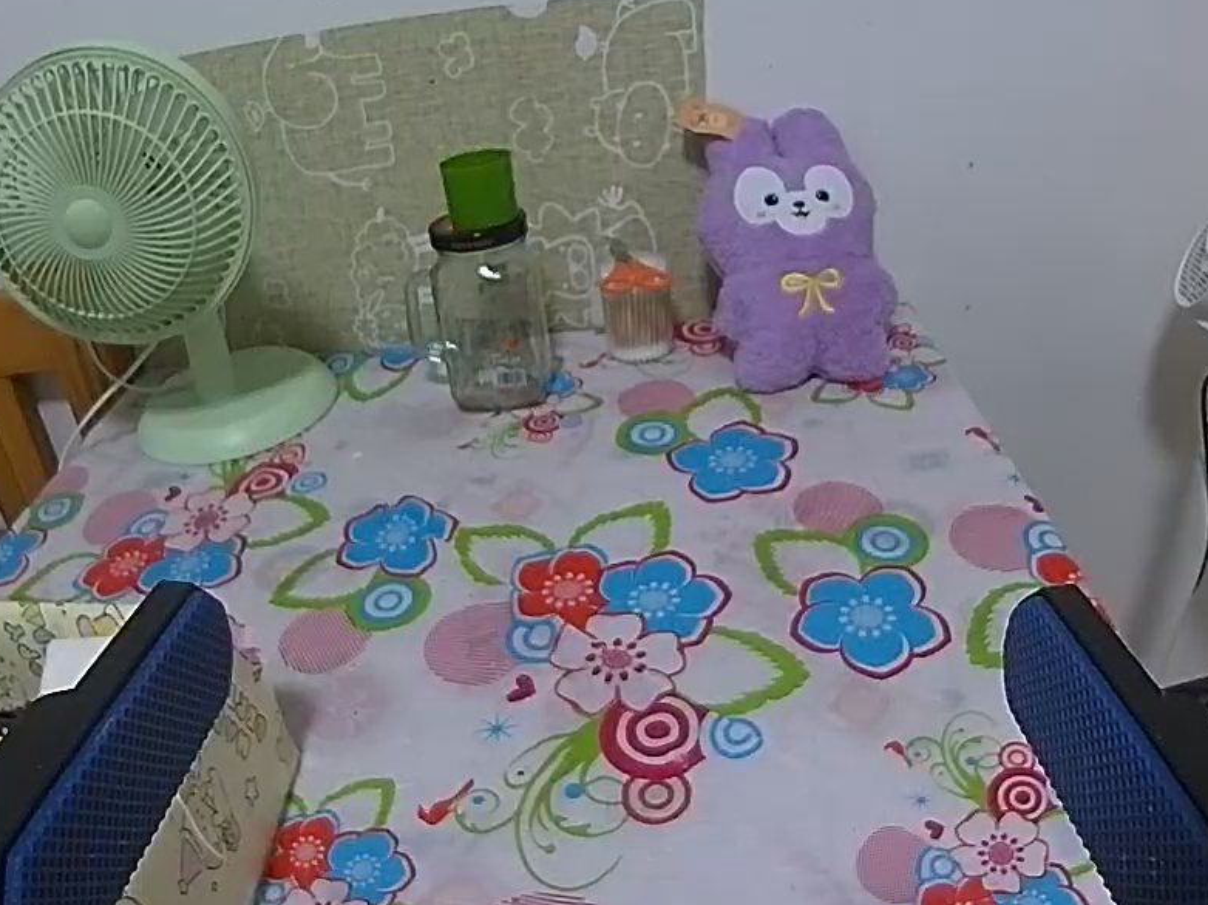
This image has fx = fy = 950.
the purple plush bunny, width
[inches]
4.7 in.
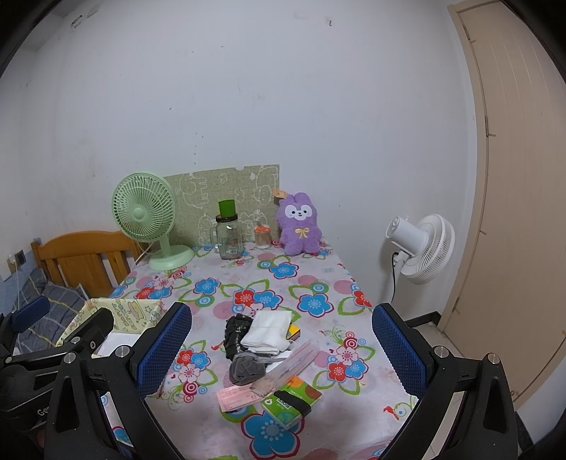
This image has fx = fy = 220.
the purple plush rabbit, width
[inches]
4.7 in.
